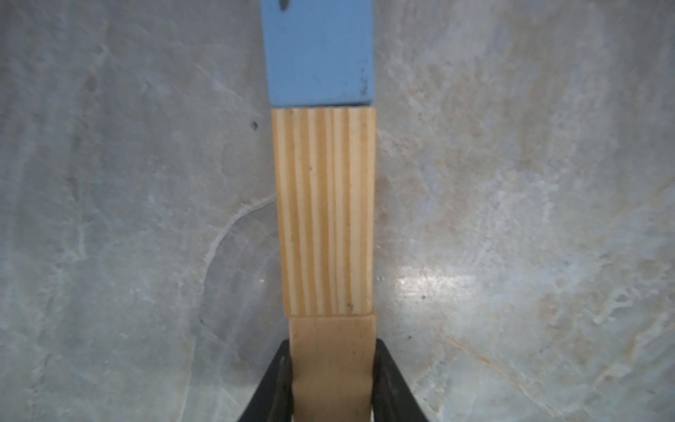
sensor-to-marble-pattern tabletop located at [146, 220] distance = 82 mm.
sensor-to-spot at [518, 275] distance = 86 mm.
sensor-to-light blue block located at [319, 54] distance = 59 mm.
